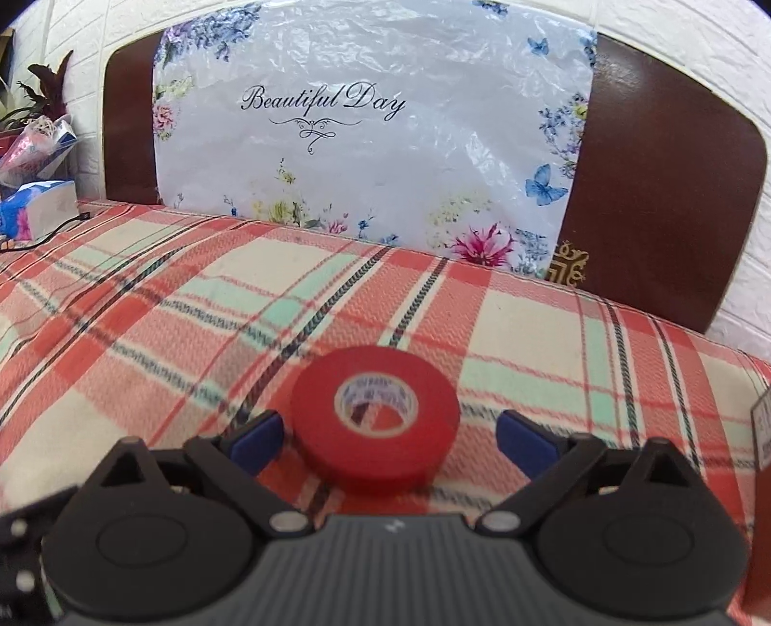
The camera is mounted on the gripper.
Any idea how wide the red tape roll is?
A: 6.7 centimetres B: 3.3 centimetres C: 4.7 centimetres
A
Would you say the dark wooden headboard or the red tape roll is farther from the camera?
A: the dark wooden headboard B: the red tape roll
A
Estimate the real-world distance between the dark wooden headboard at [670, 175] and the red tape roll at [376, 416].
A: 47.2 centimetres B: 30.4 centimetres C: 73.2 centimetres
B
